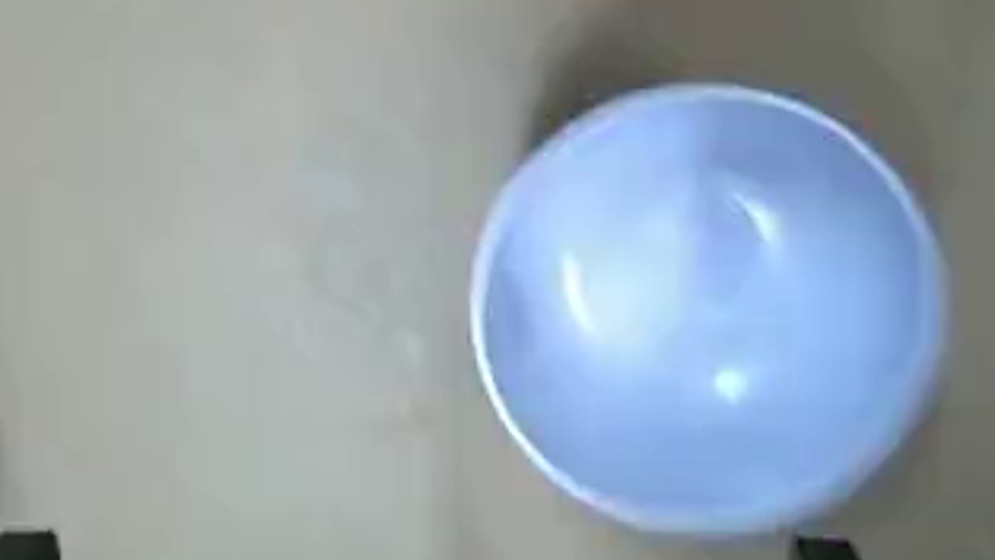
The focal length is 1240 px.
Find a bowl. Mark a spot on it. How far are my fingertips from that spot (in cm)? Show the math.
Where the fingertips would meet: pixel (433, 558), depth ≈ 15.6 cm
Bowl: pixel (707, 281), depth ≈ 40.2 cm
Forward = object depth − fingertip depth = 40.2 − 15.6 = 24.6 cm
Right of the fingertips ≈ 7.6 cm
Down from the fingertips ≈ -1.0 cm
Distance = √(forward² + right² + down²) = √(24.6² + 7.6² + (-1.0)²) = 25.8 cm
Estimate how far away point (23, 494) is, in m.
0.45
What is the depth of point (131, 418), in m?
0.44
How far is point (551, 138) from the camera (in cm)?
40.8
